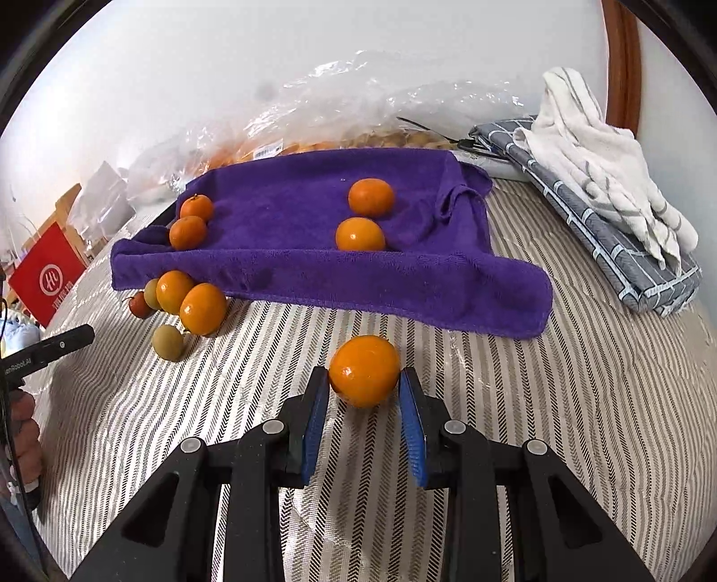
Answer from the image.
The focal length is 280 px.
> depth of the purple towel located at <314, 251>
15.2 cm
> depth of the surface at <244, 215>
26.9 cm
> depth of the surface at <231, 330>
16.9 cm
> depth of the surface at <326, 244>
21.1 cm
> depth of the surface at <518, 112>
27.3 cm
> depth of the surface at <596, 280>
16.5 cm
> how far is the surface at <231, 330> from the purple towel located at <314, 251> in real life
7.9 cm
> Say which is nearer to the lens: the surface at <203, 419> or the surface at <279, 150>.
The surface at <203, 419>
